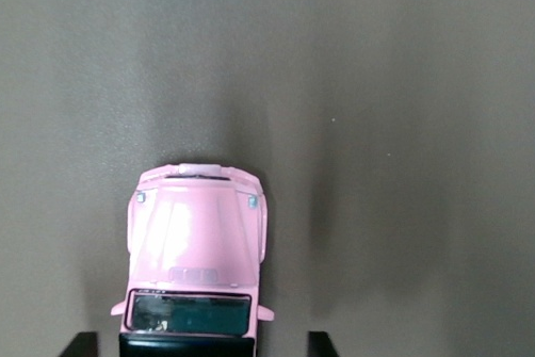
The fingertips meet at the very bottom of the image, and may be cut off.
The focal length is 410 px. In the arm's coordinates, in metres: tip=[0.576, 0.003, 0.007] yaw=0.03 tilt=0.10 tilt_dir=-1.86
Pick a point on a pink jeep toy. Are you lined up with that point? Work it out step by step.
Pink jeep toy: at (191, 311)
Spot straight below the gripper: (203, 345)
Gap right in the image ≈ -0.001 m
Gap up in the image ≈ 0.029 m
Image right, in the arm's axes = (cos(yaw), sin(yaw)) = (cos(0.03), sin(0.03)) = (1.000, 0.030)
Image up, in the arm's axes = (-sin(yaw), cos(yaw)) = (-0.030, 1.000)
Move = gap right × image right + gap up × image up = -0.001 × (1.000, 0.030) + 0.029 × (-0.030, 1.000) = (-0.002, 0.029) m
Goal = tip + move = (0.576, 0.003) + (-0.002, 0.029) = (0.574, 0.032) m
Length of the move = √((-0.002)² + 0.029²) = 0.029 m
Lined up (within 0.02 m)? 0.029 ≥ 0.02, so no
